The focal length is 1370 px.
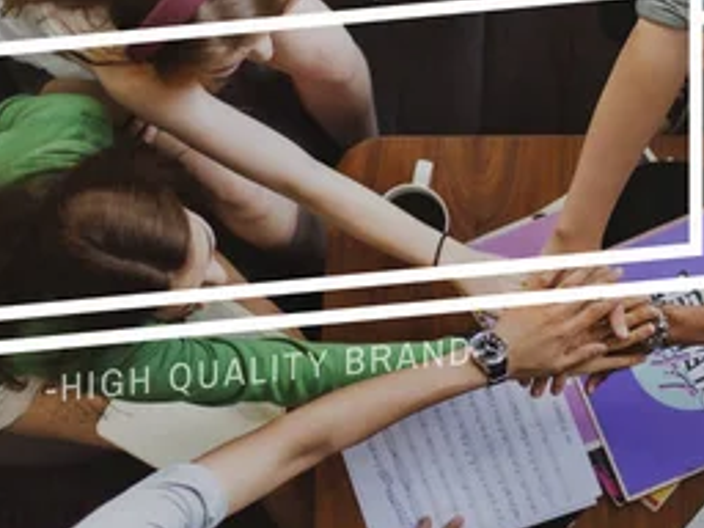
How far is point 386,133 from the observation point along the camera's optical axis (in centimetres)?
202

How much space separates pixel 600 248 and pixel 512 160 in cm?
14

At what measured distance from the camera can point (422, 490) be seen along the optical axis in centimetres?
149

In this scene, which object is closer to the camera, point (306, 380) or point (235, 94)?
point (306, 380)

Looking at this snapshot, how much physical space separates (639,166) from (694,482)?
34cm

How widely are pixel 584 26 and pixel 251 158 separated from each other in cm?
76

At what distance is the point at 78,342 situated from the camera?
4.37 ft

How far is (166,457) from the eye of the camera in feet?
5.32

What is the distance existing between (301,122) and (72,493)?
2.27ft

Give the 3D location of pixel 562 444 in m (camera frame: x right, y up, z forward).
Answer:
(0.23, -0.19, 1.48)

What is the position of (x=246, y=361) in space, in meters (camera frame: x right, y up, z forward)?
(-0.11, -0.11, 1.49)

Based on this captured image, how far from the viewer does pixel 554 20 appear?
6.86 ft

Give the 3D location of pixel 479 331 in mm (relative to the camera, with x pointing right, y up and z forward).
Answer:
(138, -72, 1476)

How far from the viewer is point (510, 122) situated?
2.09 m

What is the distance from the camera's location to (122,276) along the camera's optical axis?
1302 millimetres

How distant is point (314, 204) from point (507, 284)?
227 millimetres

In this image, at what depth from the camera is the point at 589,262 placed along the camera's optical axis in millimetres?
1453

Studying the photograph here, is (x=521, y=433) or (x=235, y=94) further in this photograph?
(x=235, y=94)

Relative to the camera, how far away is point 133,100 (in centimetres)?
150

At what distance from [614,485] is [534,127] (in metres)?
0.75

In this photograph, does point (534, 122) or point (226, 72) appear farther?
point (534, 122)
